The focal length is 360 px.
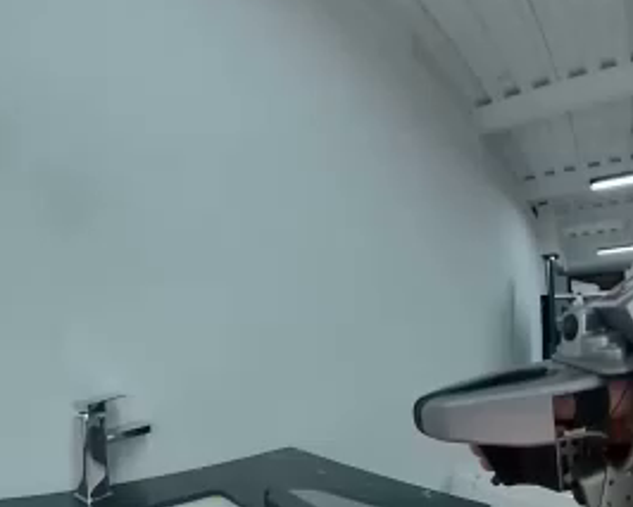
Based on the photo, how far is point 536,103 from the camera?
211.1 centimetres

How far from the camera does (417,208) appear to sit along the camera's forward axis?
1.385 meters

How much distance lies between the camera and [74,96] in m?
0.566

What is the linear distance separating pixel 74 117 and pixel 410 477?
4.888 feet

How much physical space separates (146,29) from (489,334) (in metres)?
1.939

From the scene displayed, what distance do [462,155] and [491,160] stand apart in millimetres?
471

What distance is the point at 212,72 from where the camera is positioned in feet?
2.636

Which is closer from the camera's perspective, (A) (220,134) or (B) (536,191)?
(A) (220,134)

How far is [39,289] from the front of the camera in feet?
1.574

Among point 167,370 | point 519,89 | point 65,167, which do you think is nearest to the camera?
point 65,167

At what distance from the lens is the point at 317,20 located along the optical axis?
3.719 ft

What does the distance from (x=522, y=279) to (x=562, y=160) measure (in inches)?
42.56

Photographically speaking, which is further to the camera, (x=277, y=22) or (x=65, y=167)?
(x=277, y=22)

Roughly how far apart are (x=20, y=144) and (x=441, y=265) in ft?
4.680

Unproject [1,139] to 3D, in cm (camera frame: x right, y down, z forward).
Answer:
(-50.8, -21.6, 46.4)

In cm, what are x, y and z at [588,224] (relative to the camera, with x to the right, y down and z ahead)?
(269.8, -36.9, 326.3)

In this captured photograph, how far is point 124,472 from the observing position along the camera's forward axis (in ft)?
1.695

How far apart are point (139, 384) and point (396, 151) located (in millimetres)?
1150

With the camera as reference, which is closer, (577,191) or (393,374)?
(393,374)

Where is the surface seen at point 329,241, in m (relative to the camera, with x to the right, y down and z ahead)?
(0.036, -0.033, 0.999)

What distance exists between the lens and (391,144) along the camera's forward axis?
1.314 metres

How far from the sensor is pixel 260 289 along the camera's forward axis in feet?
2.654

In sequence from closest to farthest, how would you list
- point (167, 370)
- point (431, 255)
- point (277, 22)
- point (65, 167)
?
point (65, 167), point (167, 370), point (277, 22), point (431, 255)
